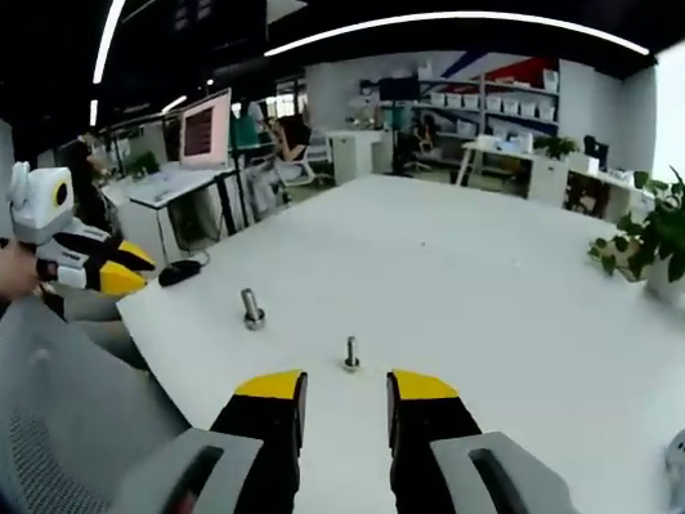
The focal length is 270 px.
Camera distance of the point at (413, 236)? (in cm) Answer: I'd estimate 67.3 cm.
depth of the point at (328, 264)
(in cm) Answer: 57.5 cm from the camera.
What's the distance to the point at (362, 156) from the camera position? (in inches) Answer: Roughly 138.2 in.
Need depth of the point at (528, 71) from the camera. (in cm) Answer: The camera is 314.3 cm from the point at (528, 71).
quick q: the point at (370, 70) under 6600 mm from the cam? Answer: yes
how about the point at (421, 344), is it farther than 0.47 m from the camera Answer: no
